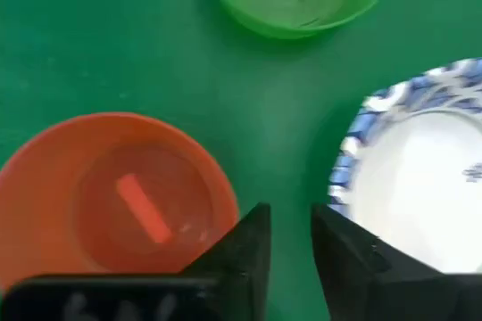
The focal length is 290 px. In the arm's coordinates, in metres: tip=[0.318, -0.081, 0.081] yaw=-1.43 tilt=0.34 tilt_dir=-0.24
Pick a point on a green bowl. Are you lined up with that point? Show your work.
Green bowl: at (277, 12)
Spot straight below the gripper: (261, 185)
Offset right in the image ≈ 0.011 m
Offset up in the image ≈ 0.120 m
Image right, in the arm's axes = (cos(yaw), sin(yaw)) = (cos(-1.43), sin(-1.43)) = (0.140, -0.990)
Image up, in the arm's axes = (-sin(yaw), cos(yaw)) = (0.990, 0.140)
Move = offset right × image right + offset up × image up = 0.011 × (0.140, -0.990) + 0.120 × (0.990, 0.140) = (0.120, 0.006) m
Target = tip + move = (0.318, -0.081) + (0.120, 0.006) = (0.438, -0.075) m
Length of the move = √(0.120² + 0.006²) = 0.120 m
Lined up (within 0.02 m)? 0.120 ≥ 0.02, so no
